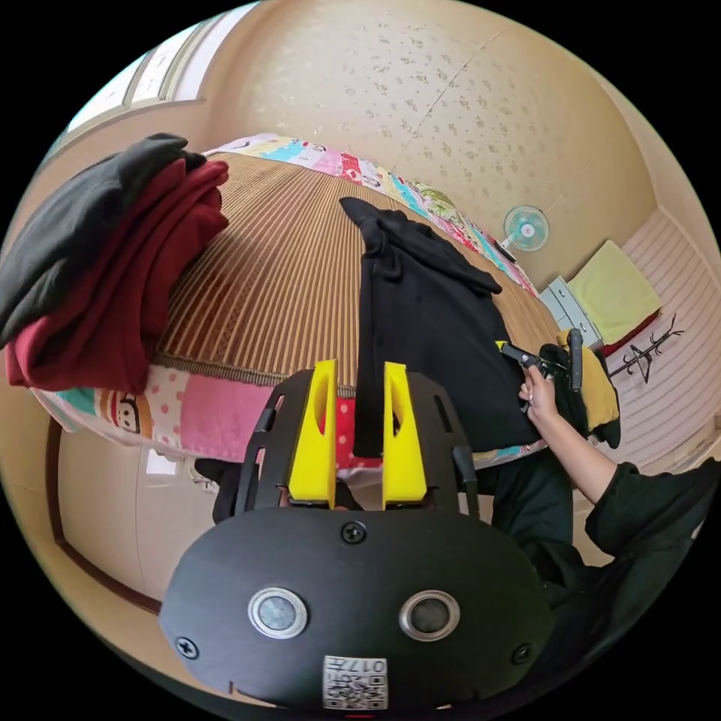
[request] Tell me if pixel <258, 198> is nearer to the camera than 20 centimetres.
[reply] no
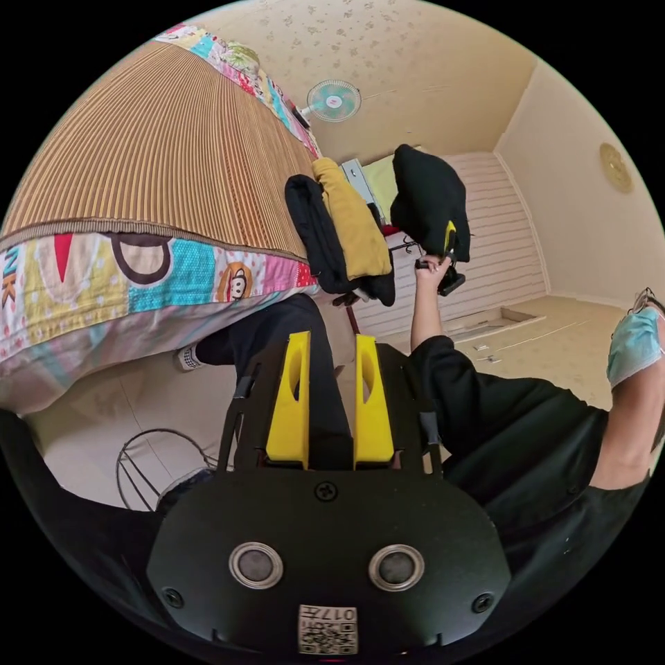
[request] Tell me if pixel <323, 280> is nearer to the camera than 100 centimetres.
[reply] yes
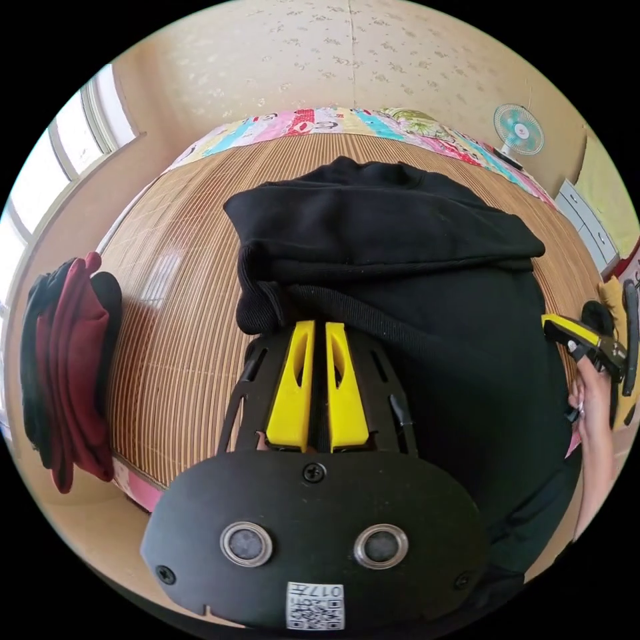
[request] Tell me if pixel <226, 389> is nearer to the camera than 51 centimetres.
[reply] yes
